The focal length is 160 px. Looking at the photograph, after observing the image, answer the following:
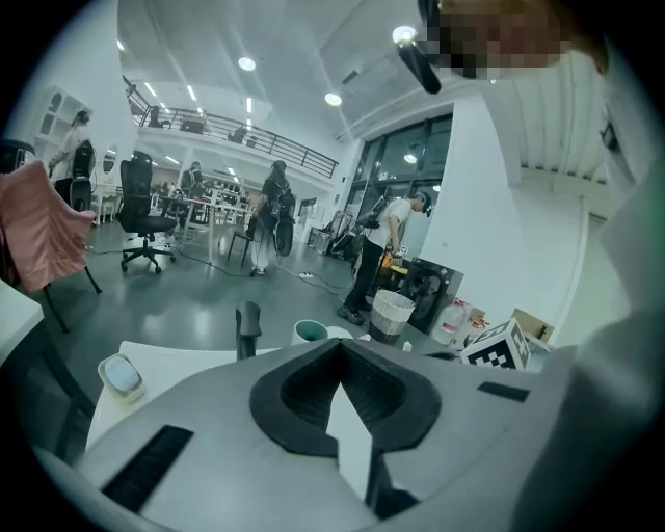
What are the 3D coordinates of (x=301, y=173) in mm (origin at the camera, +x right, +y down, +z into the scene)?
(-1239, -3359, 5252)

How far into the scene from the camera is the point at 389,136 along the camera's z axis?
4.165 m

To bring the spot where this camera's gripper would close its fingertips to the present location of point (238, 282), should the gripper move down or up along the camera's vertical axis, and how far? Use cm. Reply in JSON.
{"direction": "down", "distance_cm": 15.4}

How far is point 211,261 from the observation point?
174.5cm

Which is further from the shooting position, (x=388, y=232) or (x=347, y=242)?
(x=347, y=242)

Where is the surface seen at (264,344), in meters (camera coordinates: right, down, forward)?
(-0.475, 0.544, 0.929)

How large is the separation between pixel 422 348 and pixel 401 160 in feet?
14.820

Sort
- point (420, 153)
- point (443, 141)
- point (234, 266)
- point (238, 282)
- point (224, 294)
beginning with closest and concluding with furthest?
1. point (224, 294)
2. point (238, 282)
3. point (234, 266)
4. point (443, 141)
5. point (420, 153)

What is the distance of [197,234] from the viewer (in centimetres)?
265.2

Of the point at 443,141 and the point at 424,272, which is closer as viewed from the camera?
the point at 424,272

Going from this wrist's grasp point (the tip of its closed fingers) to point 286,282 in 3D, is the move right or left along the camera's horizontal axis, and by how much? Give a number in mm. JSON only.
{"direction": "left", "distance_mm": 664}

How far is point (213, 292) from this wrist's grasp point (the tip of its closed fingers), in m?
1.607

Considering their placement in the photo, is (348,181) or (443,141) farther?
(348,181)

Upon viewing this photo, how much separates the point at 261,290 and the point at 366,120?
19.375ft

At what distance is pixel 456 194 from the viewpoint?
217.1 centimetres

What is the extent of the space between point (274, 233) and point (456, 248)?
107.05 inches

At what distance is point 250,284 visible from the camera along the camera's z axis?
1.634m

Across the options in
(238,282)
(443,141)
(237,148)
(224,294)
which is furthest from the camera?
(237,148)

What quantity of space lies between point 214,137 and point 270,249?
514.0 cm

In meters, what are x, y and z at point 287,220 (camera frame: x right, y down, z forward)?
(-0.595, -0.531, 1.854)

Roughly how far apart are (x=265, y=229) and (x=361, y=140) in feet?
17.656

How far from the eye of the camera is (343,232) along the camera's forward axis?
4.732 metres

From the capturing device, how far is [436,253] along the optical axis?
240.8 cm

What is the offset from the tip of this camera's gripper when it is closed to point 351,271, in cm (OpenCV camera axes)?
(37.9, 14.0, 356.4)

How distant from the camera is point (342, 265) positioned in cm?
407.7

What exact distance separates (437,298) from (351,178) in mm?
4993

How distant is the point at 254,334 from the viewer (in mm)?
193
